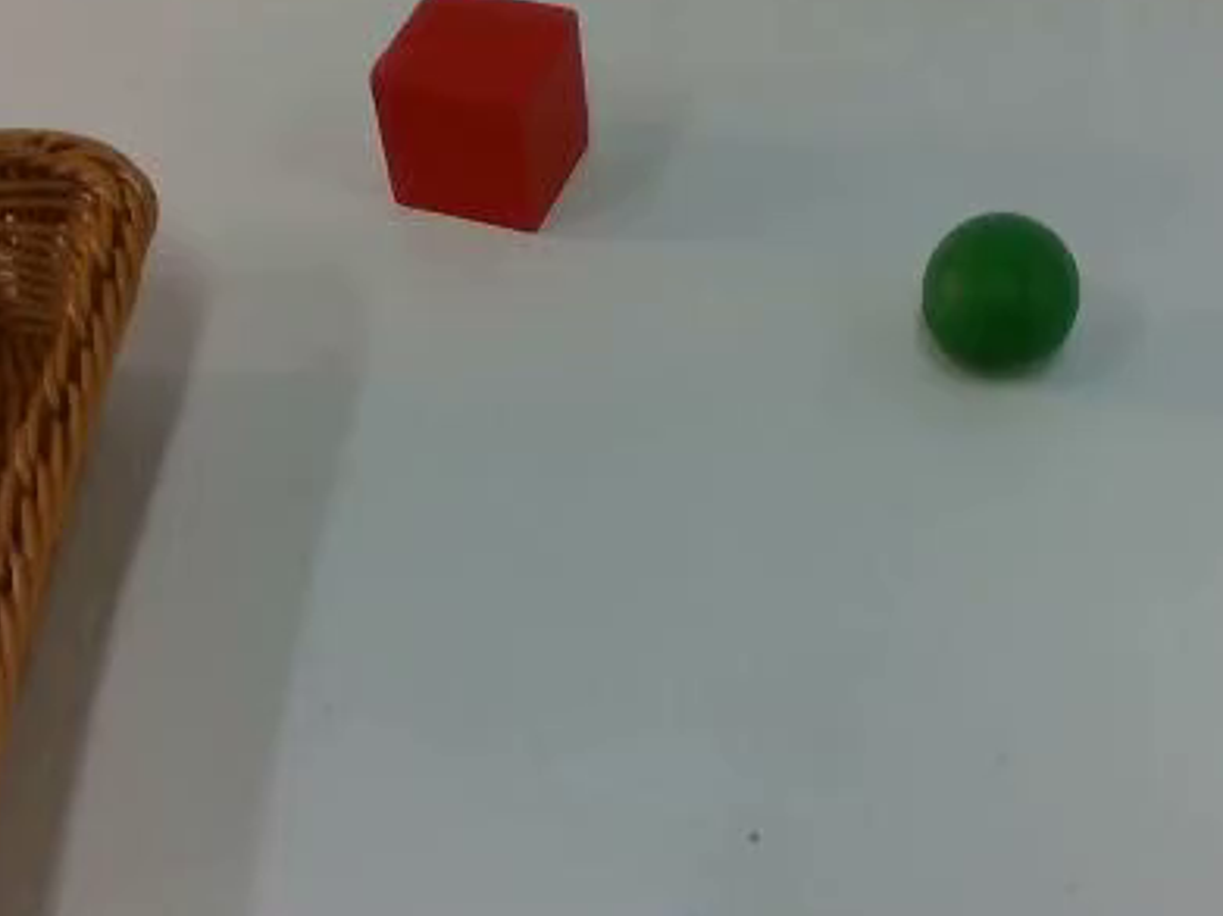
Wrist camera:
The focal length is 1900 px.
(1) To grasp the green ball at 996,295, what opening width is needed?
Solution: 4.3cm
